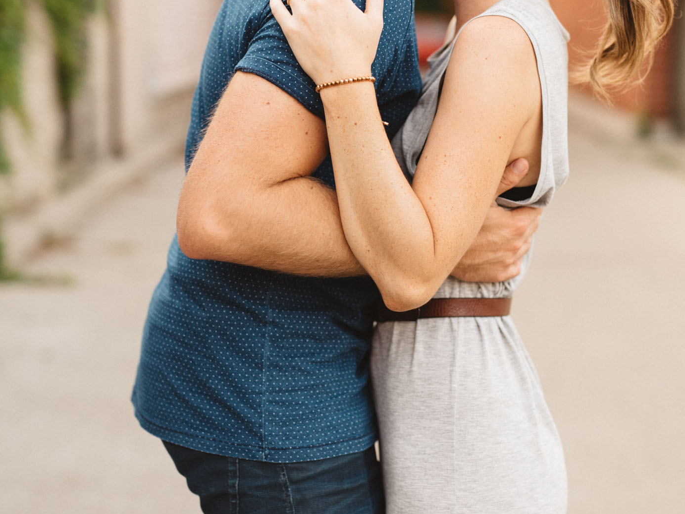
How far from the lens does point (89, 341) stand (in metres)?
4.74

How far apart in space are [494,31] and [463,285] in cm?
40

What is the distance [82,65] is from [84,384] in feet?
13.9

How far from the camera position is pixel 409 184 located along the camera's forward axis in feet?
4.73

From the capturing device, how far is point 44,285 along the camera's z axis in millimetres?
5622

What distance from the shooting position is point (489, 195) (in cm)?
134

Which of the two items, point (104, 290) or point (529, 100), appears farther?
point (104, 290)

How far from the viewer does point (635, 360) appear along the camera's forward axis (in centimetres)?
457

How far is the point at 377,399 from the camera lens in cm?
152

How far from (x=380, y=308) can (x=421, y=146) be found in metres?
0.26

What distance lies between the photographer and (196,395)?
1429 millimetres

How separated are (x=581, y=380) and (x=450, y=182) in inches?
128

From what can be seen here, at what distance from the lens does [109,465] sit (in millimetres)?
3504

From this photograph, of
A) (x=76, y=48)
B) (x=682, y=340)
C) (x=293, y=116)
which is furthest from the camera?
(x=76, y=48)

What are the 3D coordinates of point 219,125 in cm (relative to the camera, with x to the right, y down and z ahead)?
(-16, -17, 125)

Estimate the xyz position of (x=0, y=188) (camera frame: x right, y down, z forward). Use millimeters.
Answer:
(-2091, -419, 6049)

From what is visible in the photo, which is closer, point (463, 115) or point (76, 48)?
point (463, 115)

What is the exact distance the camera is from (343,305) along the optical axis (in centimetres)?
145

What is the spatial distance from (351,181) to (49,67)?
6.51 meters

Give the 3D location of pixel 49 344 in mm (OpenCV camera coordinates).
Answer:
(-1384, 414, 4667)

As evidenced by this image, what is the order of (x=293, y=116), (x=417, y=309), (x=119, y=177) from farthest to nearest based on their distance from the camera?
1. (x=119, y=177)
2. (x=417, y=309)
3. (x=293, y=116)

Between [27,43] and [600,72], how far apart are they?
5372 millimetres

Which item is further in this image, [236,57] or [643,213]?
[643,213]
